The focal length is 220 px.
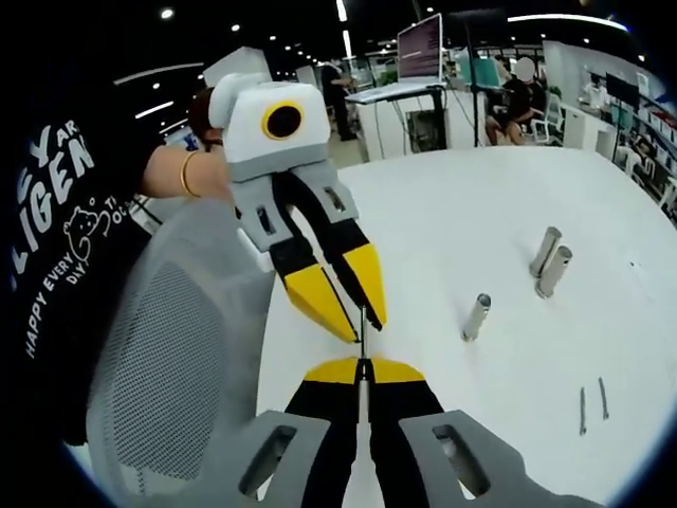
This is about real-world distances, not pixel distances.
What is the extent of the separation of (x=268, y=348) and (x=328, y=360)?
0.247 ft

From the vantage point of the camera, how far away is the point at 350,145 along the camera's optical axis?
122.69 inches

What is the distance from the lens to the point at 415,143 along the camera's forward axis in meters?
2.115

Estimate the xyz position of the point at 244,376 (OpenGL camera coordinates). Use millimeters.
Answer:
(-153, -167, -259)

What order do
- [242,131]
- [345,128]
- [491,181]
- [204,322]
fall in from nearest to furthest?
[242,131] → [204,322] → [491,181] → [345,128]

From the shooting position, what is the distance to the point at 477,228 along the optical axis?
0.286m

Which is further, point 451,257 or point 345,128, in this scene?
point 345,128

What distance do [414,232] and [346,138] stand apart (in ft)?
12.264

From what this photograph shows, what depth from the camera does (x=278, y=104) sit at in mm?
103

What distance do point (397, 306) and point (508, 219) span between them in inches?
8.96

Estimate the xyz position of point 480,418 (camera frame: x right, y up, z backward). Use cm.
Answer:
(10.8, -13.6, -13.0)

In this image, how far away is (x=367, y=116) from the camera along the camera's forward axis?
169.3 centimetres

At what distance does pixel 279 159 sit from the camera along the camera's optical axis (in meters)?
0.137

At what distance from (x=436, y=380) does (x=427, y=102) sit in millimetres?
2096

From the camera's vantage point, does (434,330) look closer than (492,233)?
Yes

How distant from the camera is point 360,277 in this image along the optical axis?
0.118 metres

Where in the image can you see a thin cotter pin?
[362, 329]

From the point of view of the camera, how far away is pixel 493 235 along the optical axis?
0.882 feet
